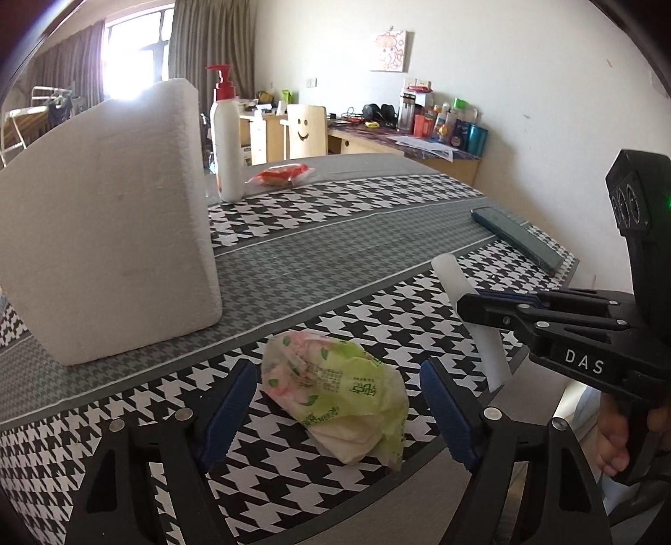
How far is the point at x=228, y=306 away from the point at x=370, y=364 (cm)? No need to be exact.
12 cm.
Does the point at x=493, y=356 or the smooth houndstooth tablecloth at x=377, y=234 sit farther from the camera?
The smooth houndstooth tablecloth at x=377, y=234.
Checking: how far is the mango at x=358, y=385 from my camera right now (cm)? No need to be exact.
I can't tell, because I don't see any mango.
